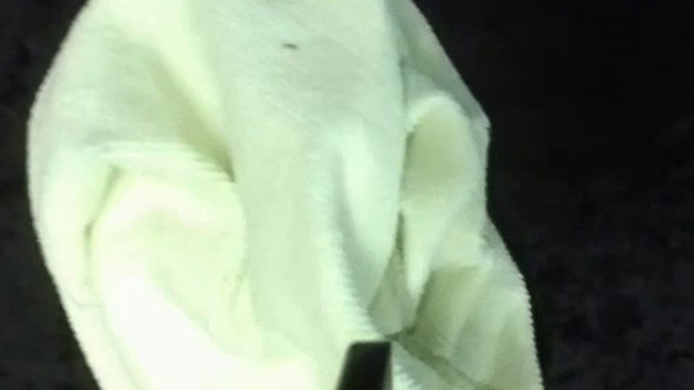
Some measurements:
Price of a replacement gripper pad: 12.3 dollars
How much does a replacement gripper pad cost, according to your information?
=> A replacement gripper pad costs 12.3 dollars.
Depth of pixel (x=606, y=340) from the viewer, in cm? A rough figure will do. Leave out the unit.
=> 35
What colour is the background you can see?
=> The background is black, or very nearly so.
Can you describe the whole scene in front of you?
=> A pale, greenish-white piece of fabric fills most of the view, bunched up into deep folds and brightly lit in places. Behind it is a dark, nearly featureless background. A small dark tip, probably part of my gripper, pokes in at the bottom edge.
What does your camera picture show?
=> It shows a crumpled, pale cloth with soft folds against a dark background, with a small dark tip at the bottom edge.
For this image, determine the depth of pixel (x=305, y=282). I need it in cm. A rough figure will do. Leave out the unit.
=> 28
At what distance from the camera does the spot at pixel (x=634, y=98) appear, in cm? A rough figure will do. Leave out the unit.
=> 32
